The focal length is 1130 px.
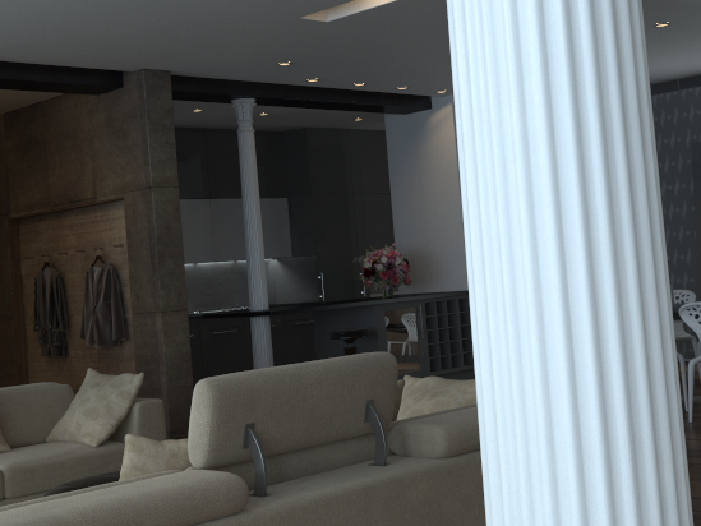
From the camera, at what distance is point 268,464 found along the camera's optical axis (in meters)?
3.46

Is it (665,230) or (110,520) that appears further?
(665,230)

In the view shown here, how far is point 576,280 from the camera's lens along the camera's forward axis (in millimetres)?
913

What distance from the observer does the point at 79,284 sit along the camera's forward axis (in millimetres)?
10151

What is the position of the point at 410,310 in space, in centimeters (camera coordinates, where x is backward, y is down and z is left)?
(-1126, 47, -60)

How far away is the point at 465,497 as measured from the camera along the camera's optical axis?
3688 mm

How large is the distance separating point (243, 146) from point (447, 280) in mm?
2870

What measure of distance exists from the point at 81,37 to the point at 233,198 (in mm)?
5399

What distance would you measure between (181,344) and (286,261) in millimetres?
4683

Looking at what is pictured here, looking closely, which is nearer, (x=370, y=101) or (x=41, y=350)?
(x=41, y=350)

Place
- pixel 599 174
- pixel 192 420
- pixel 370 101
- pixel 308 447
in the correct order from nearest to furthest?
pixel 599 174 < pixel 192 420 < pixel 308 447 < pixel 370 101

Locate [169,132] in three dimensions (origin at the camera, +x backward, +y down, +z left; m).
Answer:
(-9.27, -1.08, 1.49)

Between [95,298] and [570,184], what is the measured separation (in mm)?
9181

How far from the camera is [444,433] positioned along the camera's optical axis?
12.0ft

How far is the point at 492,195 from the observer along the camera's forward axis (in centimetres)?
95

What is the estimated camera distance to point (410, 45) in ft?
29.7

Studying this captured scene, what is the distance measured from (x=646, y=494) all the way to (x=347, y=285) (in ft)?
42.2

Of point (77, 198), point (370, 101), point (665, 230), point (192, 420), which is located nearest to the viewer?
point (192, 420)

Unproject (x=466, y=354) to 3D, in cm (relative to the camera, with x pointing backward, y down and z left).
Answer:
(-1196, 96, -122)

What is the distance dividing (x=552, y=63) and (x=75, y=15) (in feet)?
22.1

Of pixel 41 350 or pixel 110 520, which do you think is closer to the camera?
pixel 110 520

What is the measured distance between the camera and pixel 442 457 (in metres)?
3.68

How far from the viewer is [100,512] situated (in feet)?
9.07
